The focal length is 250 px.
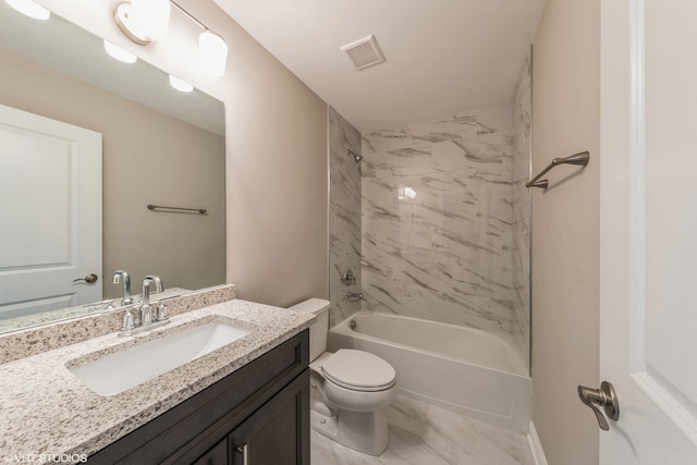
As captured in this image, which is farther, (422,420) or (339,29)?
(422,420)

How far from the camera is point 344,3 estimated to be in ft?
4.12

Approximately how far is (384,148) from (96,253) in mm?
2474

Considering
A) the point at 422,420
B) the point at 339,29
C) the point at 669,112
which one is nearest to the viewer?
the point at 669,112

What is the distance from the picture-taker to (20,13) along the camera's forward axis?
77cm

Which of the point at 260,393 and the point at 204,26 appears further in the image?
the point at 204,26

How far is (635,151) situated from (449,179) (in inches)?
85.7

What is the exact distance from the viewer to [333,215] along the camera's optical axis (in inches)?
91.5

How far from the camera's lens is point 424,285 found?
8.46 ft

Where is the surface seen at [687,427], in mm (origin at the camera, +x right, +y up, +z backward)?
(384, -221, -286)

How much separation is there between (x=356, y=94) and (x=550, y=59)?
4.18 ft

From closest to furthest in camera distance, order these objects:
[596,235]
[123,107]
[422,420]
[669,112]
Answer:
1. [669,112]
2. [596,235]
3. [123,107]
4. [422,420]

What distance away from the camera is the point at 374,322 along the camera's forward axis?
2643 mm

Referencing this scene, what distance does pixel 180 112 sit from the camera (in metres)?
1.18

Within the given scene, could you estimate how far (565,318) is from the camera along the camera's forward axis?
101 cm

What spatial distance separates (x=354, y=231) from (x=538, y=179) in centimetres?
170

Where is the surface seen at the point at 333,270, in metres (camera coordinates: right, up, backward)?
(-0.13, -0.35, -2.31)

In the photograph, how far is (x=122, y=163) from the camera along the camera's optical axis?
3.17 feet

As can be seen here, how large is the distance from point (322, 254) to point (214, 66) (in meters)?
1.44

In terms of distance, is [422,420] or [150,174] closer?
[150,174]

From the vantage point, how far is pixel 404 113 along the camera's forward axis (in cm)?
240

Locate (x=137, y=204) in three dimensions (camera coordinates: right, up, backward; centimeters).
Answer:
(-85, 11, -101)

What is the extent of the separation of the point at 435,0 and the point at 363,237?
205 centimetres
